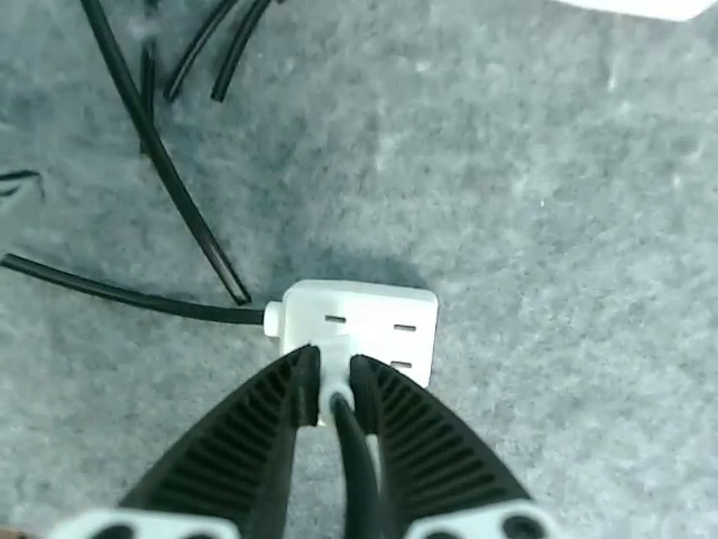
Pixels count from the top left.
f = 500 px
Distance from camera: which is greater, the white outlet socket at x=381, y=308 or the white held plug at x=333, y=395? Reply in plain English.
As for the white outlet socket at x=381, y=308 and the white held plug at x=333, y=395, the farther away is the white outlet socket.
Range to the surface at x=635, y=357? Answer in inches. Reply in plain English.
The surface at x=635, y=357 is at a depth of 6.6 in.
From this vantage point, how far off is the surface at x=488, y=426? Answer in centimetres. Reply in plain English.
Relative to the camera, the surface at x=488, y=426 sits at a depth of 17.8 cm.
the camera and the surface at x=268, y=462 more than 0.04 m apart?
yep
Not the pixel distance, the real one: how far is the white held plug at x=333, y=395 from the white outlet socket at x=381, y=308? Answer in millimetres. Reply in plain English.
Measured in 3D, the distance from the white held plug at x=333, y=395 to the white outlet socket at x=381, y=308 is 41 mm.
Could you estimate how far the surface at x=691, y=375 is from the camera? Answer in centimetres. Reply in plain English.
The surface at x=691, y=375 is at a depth of 16.9 cm.
